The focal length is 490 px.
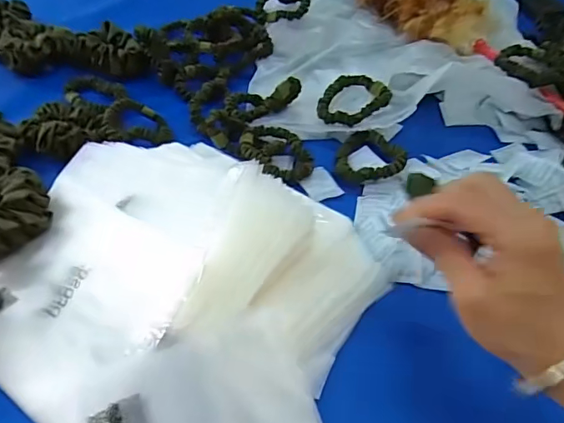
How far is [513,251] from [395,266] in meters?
0.16

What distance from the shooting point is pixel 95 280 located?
0.37 meters

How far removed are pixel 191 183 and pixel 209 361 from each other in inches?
6.34

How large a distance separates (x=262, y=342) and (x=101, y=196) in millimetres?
197

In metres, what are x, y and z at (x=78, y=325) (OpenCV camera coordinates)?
(-0.148, 0.083, 0.355)

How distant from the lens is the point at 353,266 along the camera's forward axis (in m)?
0.39

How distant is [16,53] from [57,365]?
1.398 ft

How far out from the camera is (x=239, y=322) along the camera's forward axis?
1.095 feet

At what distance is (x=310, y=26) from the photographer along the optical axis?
0.65 meters

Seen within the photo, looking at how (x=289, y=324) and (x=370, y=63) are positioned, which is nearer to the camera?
(x=289, y=324)

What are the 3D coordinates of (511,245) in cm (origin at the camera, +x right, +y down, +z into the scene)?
(11.2, 1.7, 23.9)

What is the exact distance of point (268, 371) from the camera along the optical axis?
321 mm

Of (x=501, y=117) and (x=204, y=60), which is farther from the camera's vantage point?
(x=204, y=60)

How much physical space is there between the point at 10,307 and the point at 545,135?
55.9cm

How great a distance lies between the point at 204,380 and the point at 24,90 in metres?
0.49

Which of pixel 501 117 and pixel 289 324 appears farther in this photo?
pixel 501 117

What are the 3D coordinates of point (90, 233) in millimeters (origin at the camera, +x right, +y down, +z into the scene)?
(-156, 18, 398)

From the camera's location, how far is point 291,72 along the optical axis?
59.5cm

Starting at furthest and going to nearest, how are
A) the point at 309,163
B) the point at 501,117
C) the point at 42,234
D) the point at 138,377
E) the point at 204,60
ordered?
the point at 204,60, the point at 501,117, the point at 309,163, the point at 42,234, the point at 138,377

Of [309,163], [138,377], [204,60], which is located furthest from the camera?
[204,60]

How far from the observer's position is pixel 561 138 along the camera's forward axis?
0.55 metres

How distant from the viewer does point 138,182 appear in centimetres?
43.0

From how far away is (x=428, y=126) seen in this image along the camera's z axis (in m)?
0.56
